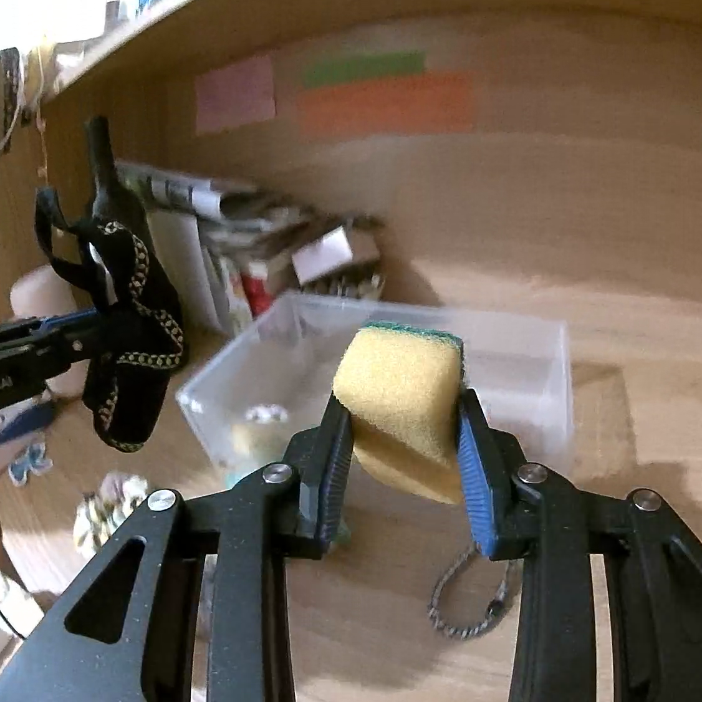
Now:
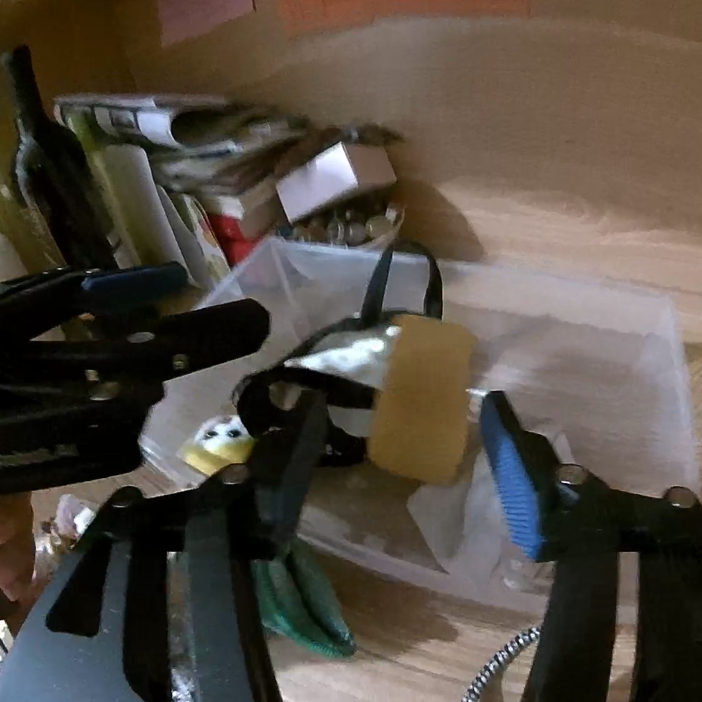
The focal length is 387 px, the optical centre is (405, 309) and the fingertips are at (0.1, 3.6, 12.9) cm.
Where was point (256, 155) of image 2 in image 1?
[279, 233]
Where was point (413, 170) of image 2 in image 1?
[392, 249]
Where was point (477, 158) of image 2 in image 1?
[439, 238]
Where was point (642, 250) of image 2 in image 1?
[565, 300]
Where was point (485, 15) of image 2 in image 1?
[445, 132]
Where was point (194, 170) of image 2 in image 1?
[234, 239]
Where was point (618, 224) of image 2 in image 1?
[545, 282]
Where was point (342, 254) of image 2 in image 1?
[340, 305]
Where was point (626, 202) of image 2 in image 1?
[552, 265]
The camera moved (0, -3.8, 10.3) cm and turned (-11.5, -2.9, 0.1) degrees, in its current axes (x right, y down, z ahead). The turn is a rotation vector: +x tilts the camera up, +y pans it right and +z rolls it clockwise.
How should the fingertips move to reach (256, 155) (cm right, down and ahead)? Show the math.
Match in image 1: (279, 233)
Lens distortion: too large to triangulate
Estimated depth ≈ 24.8 cm
Right of the camera ≈ -10.8 cm
Down from the camera ≈ -11.1 cm
From the fingertips = (right, down, depth) − fingertips = (-10.8, -11.1, 24.8) − (0.1, 3.6, 12.9) = (-10.9, -14.7, 11.9) cm
If I closed now, would that point be between the fingertips? no
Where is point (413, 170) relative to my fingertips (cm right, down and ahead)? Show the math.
Match in image 1: (392, 249)
Lens distortion: small
Without the rotation = (392, 249) rotated by (11.5, 2.9, -0.1) degrees = (411, 166)
Parallax in y = 166 − 170 = -4 px, too small to triangulate
Estimated depth ≈ 30.7 cm
Right of the camera ≈ 0.6 cm
Down from the camera ≈ -11.5 cm
From the fingertips = (right, down, depth) − fingertips = (0.6, -11.5, 30.7) − (0.1, 3.6, 12.9) = (0.5, -15.1, 17.8) cm
If I closed now, would that point be between the fingertips? no
